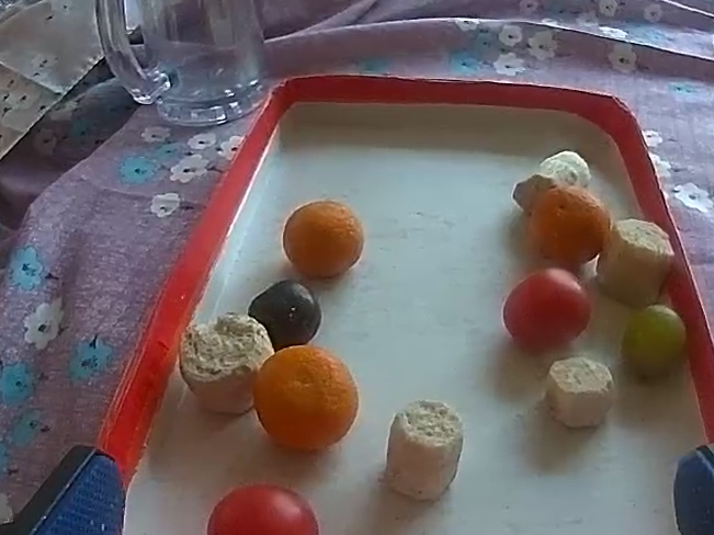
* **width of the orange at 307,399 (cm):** 3.4
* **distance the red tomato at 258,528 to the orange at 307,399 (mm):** 48
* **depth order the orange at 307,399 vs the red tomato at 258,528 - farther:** orange
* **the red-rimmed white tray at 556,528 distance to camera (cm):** 20.6
